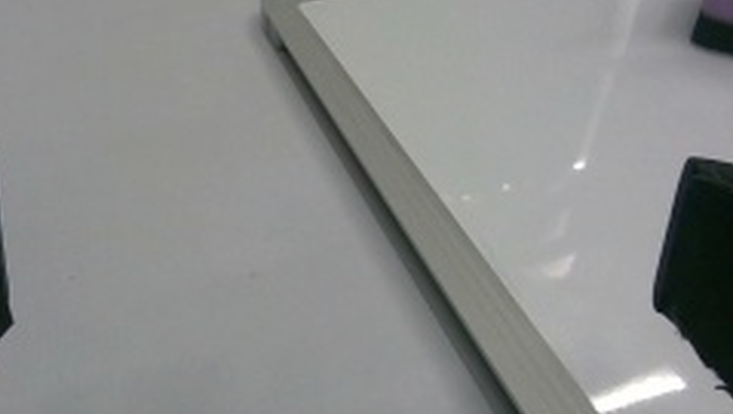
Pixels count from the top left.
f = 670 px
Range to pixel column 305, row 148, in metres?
0.250

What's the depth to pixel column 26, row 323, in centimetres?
18.7

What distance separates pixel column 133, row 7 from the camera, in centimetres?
33.0

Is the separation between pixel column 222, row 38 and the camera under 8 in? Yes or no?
No.

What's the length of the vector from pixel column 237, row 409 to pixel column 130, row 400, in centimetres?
2.9

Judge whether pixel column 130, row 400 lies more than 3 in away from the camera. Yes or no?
Yes.

